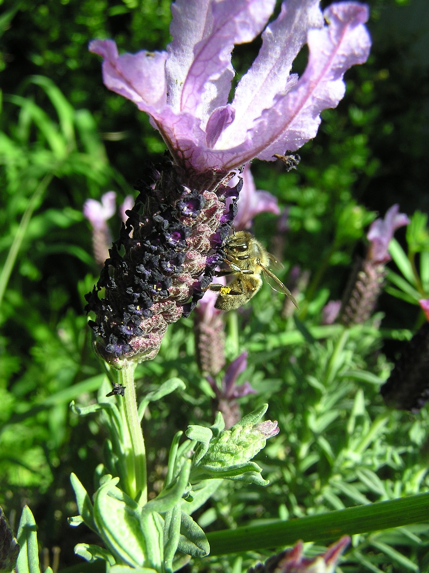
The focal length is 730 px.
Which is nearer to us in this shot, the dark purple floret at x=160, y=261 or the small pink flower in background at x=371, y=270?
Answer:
the dark purple floret
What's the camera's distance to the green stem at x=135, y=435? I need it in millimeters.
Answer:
roughly 111 mm
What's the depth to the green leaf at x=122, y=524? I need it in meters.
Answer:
roughly 0.105 m
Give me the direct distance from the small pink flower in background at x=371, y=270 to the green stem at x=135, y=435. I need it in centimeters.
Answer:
roughly 8.4 cm
